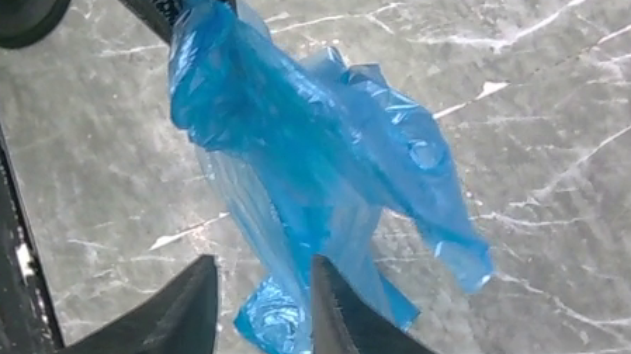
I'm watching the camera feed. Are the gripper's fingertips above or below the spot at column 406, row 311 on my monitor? Above.
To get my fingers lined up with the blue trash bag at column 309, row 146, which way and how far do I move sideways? 1.3 centimeters right.
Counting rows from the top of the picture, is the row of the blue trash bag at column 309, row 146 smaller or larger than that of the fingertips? Smaller.
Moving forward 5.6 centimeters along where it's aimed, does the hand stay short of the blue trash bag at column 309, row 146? No.
